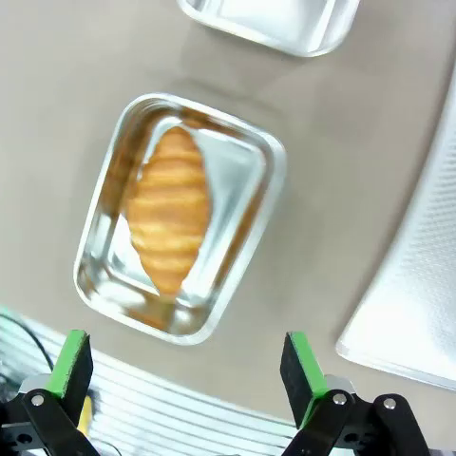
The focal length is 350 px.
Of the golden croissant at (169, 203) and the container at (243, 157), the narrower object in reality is the golden croissant.
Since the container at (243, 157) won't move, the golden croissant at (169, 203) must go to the right in the image to meet it.
